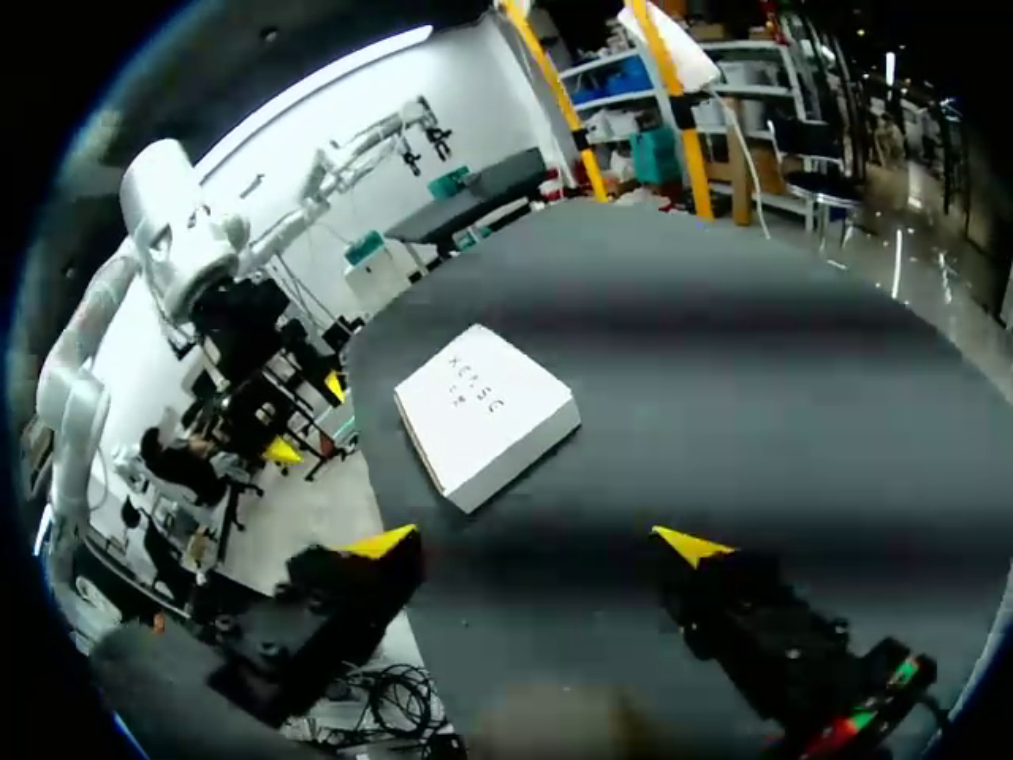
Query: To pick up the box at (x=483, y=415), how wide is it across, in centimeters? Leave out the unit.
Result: 15.2
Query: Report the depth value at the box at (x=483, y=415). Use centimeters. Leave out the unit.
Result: 31.7
